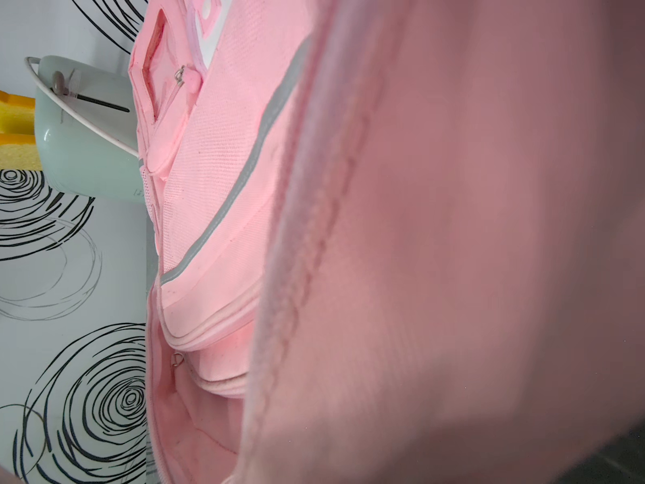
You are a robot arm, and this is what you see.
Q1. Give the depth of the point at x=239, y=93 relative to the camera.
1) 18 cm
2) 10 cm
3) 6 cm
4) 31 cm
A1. 2) 10 cm

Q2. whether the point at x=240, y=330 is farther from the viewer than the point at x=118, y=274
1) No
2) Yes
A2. 1) No

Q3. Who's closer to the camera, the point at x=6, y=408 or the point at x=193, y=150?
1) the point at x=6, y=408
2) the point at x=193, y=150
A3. 2) the point at x=193, y=150

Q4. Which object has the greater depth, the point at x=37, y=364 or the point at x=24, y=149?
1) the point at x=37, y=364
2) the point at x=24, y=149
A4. 1) the point at x=37, y=364

